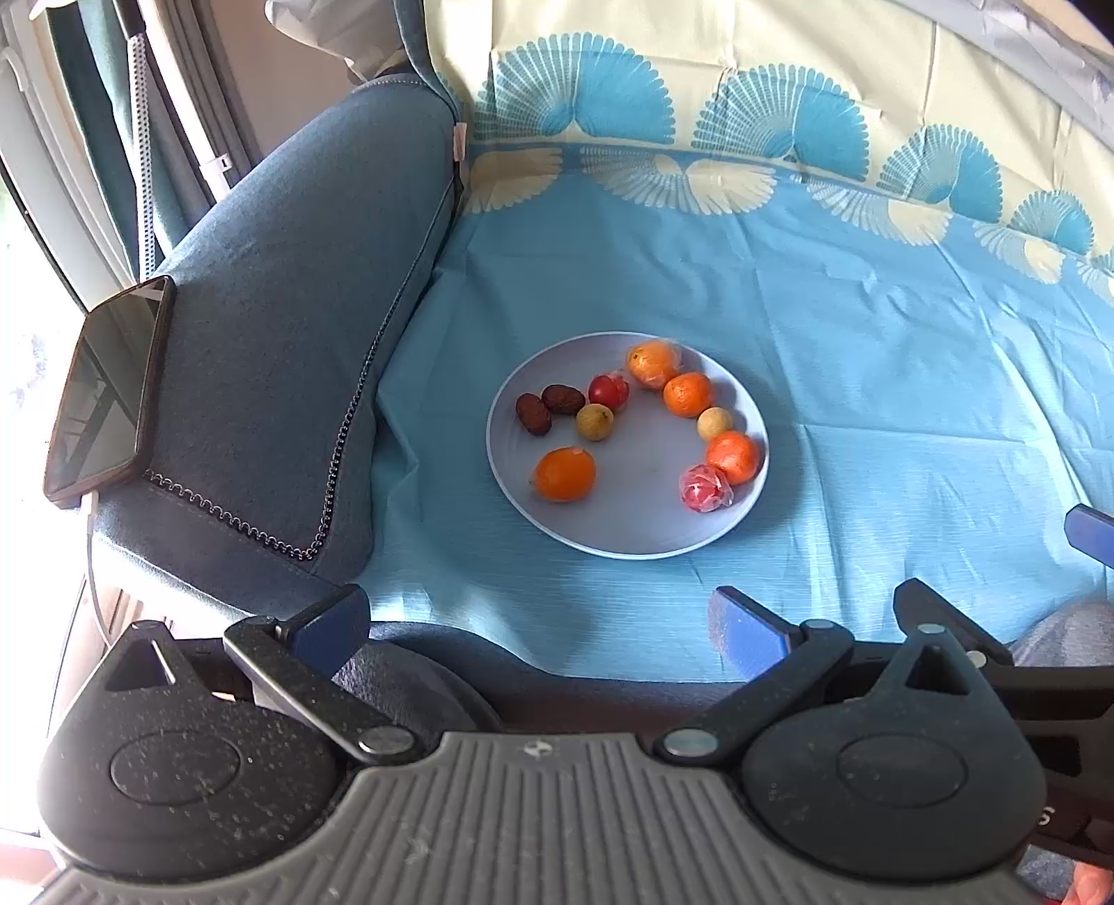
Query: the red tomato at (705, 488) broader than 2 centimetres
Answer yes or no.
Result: yes
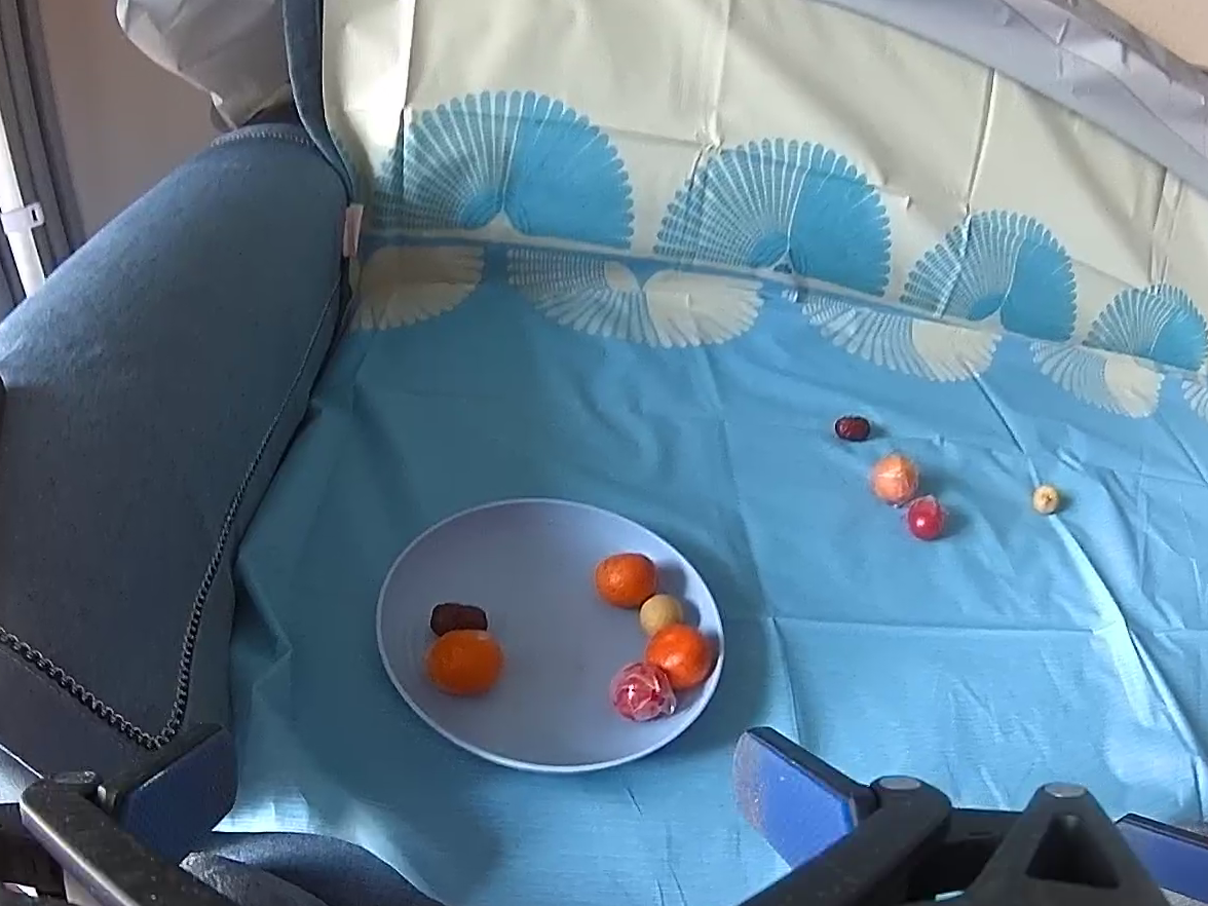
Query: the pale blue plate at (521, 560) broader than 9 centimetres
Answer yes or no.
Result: yes
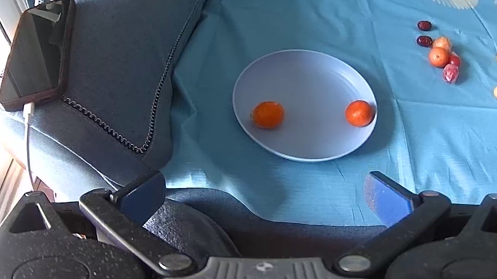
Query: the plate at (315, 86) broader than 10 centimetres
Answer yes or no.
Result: yes
